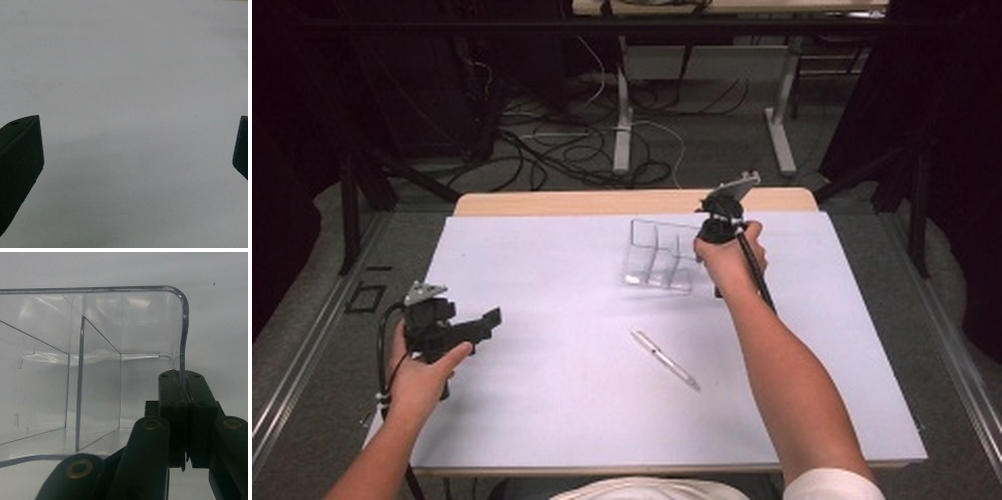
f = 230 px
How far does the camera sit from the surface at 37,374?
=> approximately 21.9cm
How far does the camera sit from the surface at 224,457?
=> approximately 6.0cm
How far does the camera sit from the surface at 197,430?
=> approximately 7.5cm
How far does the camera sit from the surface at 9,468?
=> approximately 22.5cm
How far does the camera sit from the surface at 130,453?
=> approximately 6.0cm
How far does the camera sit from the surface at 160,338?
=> approximately 17.0cm
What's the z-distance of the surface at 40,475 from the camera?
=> approximately 21.1cm
